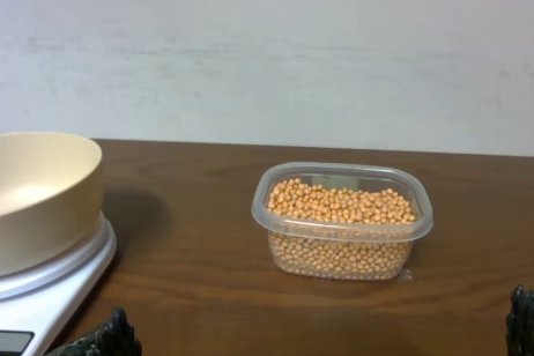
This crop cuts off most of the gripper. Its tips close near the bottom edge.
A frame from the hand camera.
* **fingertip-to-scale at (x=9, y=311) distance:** 29.2 cm.
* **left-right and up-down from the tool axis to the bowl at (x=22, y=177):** 28.6 cm to the left and 5.6 cm down.
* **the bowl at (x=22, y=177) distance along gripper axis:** 27.1 cm.
